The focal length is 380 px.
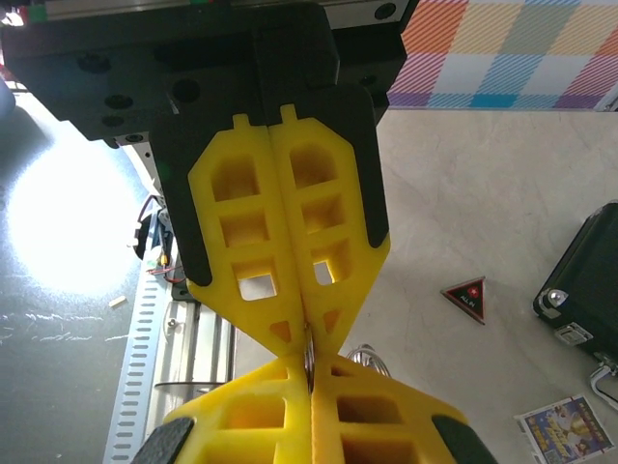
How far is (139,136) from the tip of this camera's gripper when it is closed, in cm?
9.0

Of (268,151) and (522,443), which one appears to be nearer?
(268,151)

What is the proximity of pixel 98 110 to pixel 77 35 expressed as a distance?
0.021 metres

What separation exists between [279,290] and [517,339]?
51.1 cm

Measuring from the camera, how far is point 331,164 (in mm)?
90

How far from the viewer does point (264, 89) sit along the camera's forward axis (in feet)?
0.283

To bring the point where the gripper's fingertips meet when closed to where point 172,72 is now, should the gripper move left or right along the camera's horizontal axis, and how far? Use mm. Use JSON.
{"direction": "left", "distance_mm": 33}

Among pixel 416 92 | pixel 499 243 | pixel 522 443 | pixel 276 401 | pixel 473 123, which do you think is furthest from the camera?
pixel 416 92

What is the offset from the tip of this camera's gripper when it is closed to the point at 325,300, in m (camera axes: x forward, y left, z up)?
(0.000, -0.004, 0.019)

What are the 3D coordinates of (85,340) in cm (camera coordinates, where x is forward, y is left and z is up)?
(47.9, 27.9, -13.6)

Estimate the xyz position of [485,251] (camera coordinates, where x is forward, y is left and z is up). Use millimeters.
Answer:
(557, -266, -27)

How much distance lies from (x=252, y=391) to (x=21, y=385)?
52.4 centimetres

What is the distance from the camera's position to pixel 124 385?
1.496ft

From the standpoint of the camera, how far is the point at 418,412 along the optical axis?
0.208ft

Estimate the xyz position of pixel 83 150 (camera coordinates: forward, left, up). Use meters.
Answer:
(0.623, 0.366, 0.137)

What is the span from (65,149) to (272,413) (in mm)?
695

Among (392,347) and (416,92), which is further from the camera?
(416,92)

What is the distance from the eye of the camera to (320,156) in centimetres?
9.0

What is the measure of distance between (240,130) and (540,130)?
75.5 cm

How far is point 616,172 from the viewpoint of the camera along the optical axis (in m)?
0.638

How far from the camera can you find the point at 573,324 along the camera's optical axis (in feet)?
1.505

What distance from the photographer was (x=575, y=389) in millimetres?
468

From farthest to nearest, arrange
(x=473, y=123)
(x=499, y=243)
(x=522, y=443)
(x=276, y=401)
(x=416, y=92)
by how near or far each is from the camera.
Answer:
(x=416, y=92)
(x=473, y=123)
(x=499, y=243)
(x=522, y=443)
(x=276, y=401)

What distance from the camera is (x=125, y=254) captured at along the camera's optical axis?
538mm

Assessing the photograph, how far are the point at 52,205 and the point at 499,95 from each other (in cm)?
81.9

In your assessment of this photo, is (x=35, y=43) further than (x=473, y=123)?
No

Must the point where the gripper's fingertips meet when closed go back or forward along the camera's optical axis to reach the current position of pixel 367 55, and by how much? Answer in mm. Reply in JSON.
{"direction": "forward", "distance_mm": 20}
